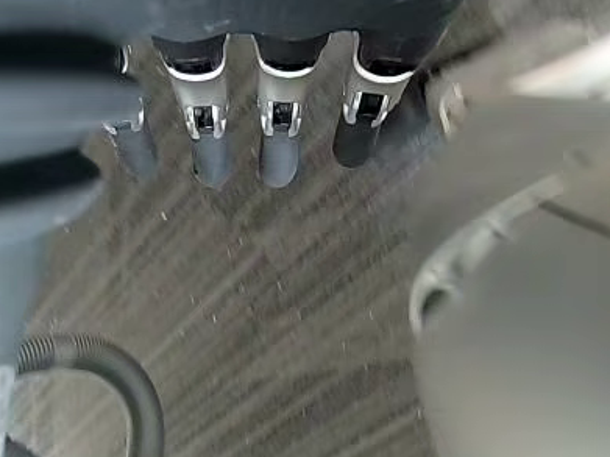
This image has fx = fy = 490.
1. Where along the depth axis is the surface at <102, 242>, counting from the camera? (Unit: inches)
30.4
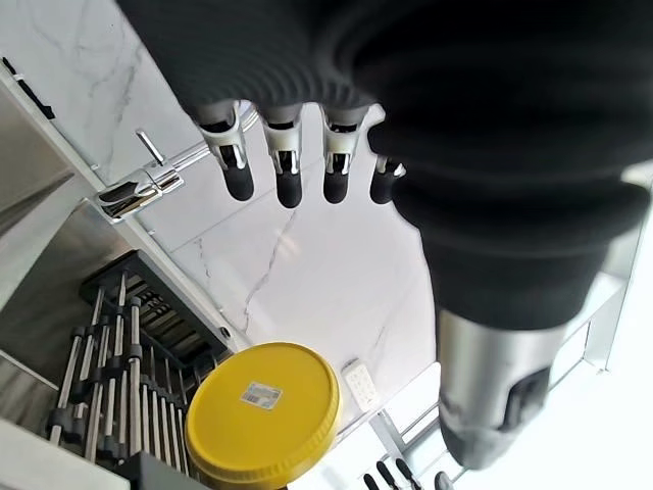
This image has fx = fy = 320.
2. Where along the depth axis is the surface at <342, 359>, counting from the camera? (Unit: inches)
36.2
